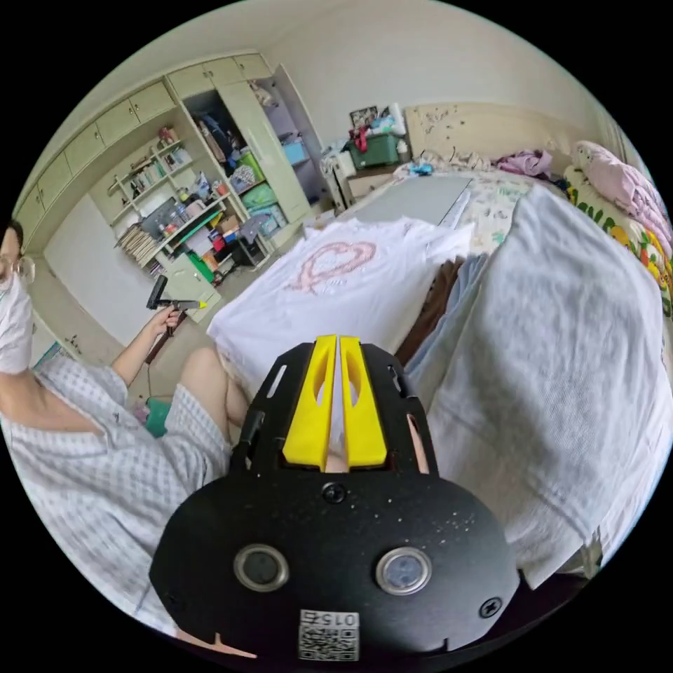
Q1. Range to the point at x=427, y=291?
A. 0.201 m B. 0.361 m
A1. B

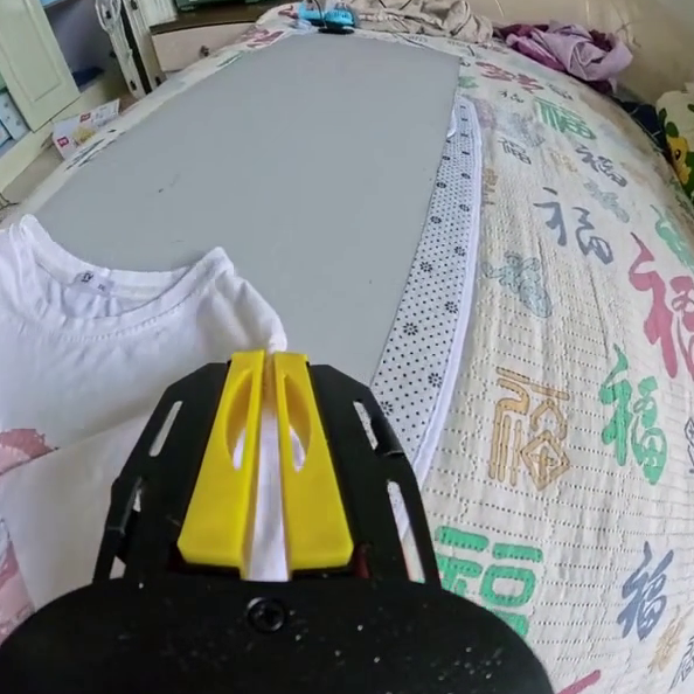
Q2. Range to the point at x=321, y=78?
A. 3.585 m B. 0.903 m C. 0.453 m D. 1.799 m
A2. C

